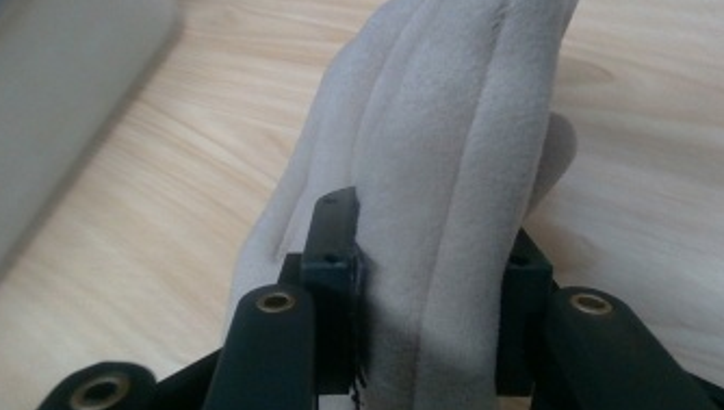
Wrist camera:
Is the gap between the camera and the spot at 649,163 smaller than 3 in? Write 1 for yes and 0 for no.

0

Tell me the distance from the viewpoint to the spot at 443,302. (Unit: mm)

76 mm.

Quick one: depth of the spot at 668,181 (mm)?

140 mm.

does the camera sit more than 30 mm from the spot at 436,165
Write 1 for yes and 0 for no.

1

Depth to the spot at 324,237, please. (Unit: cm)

8.4 cm.

